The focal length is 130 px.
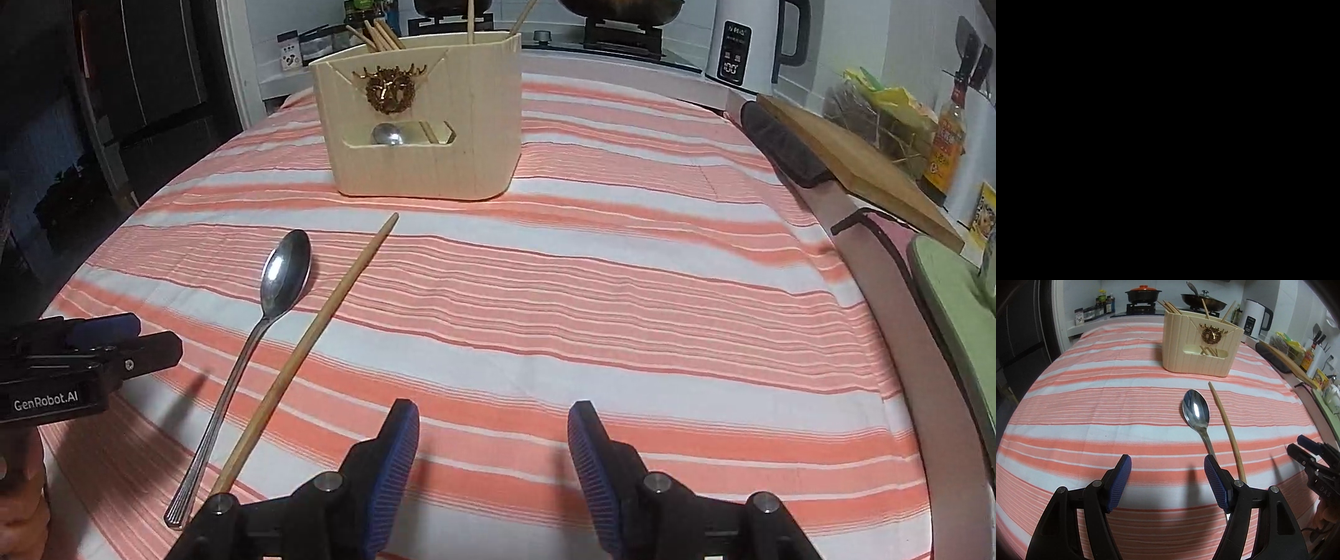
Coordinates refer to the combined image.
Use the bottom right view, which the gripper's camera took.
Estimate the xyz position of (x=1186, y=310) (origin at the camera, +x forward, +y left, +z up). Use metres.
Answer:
(0.835, -0.169, 0.957)

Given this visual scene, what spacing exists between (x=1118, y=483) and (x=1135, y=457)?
67 millimetres

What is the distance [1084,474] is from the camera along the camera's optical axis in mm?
126

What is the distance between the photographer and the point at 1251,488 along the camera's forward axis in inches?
2.73

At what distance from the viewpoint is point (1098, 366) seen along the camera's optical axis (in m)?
0.264

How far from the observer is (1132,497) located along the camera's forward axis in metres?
0.119

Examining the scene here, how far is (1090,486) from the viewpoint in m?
0.068

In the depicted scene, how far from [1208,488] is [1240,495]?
0.076m

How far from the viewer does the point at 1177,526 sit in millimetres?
104

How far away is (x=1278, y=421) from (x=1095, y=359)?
46.6 centimetres

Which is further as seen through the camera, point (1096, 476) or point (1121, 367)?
point (1121, 367)

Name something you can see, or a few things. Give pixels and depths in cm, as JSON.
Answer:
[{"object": "wooden chopstick", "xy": [1228, 429], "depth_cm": 18.1}, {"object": "metal spoon", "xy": [1196, 411], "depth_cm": 17.9}, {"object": "cream utensil holder", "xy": [1200, 345], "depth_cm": 21.5}, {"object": "striped table", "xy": [1082, 409], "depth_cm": 18.5}]

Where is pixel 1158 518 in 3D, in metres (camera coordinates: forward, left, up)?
(0.108, 0.009, -0.096)

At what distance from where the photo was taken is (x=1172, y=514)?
0.366 ft

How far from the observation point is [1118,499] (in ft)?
0.257

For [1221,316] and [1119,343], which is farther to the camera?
[1221,316]

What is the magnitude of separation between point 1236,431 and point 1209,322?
0.191 m

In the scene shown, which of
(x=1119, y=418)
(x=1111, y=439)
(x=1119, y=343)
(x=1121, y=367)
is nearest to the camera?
(x=1111, y=439)
